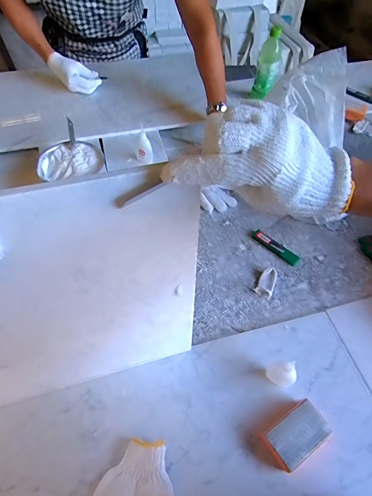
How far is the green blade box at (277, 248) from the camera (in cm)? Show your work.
Edges: (251, 231), (297, 263)
Real size ≈ 12.6 cm
Size in the image = √((297 - 251)² + (263 - 231)²) = 56 px
Focal length ≈ 320 px
Distance = focal length · real size / size in the image = 320 · 12.6 / 56 = 72.0 cm
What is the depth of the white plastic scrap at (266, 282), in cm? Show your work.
Edges: (273, 267), (260, 295)
Real size ≈ 6.5 cm
Size in the image = √((273 - 260)² + (295 - 267)²) = 31 px
Distance = focal length · real size / size in the image = 320 · 6.5 / 31 = 67.1 cm
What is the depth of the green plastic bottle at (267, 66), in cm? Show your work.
Edges: (277, 24), (260, 99)
Real size ≈ 23.6 cm
Size in the image = √((277 - 260)² + (99 - 24)²) = 77 px
Distance = focal length · real size / size in the image = 320 · 23.6 / 77 = 98.1 cm
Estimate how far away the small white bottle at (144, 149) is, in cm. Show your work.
Edges: (141, 130), (146, 165)
Real size ≈ 8.7 cm
Size in the image = √((146 - 141)² + (165 - 130)²) = 35 px
Distance = focal length · real size / size in the image = 320 · 8.7 / 35 = 79.5 cm
